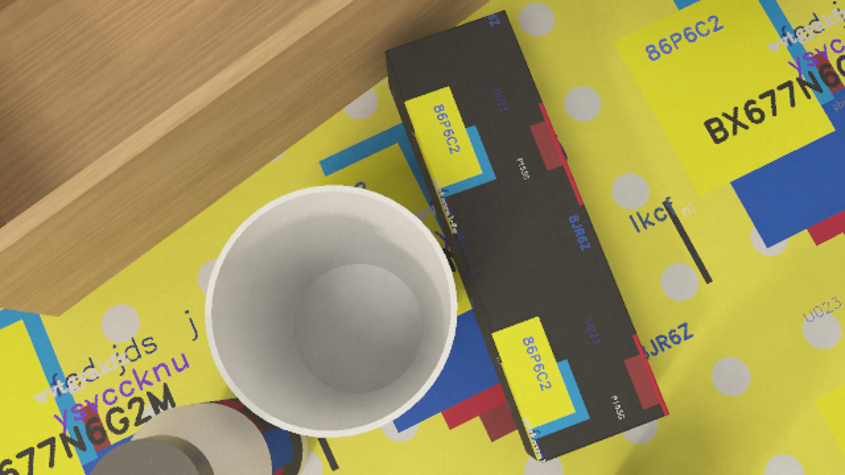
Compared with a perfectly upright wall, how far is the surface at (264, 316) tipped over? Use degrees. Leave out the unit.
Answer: 5
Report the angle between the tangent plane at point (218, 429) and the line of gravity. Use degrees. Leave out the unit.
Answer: 18
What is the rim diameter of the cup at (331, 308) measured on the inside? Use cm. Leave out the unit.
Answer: 7.1
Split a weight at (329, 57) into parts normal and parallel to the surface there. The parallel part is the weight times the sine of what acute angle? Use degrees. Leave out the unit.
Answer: 90
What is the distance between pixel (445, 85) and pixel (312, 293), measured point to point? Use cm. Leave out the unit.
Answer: 10.4
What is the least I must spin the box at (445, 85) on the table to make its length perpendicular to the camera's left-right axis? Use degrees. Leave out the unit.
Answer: 21
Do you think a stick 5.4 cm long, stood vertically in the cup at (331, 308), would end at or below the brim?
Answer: yes
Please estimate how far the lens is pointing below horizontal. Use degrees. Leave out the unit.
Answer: 80
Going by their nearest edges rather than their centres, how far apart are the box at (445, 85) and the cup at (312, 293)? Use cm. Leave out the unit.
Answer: 1.6
